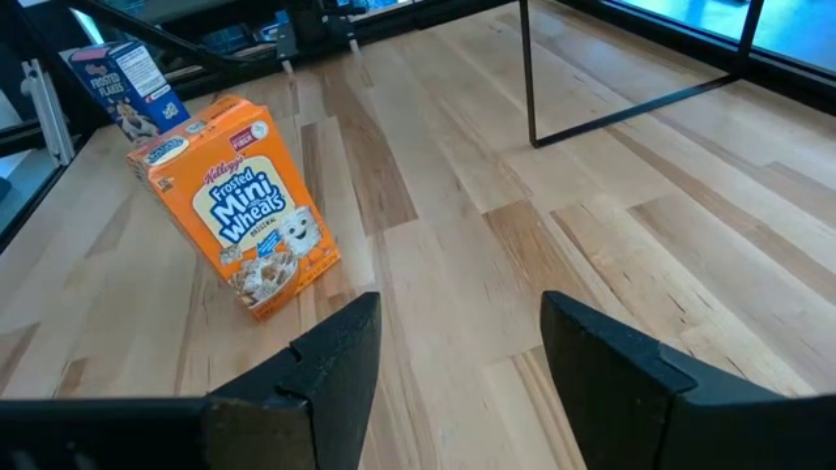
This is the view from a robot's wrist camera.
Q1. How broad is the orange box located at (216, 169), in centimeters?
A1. 7.3 cm

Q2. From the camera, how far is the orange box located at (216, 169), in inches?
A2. 9.1 in

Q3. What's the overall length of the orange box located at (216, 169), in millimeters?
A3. 126 mm

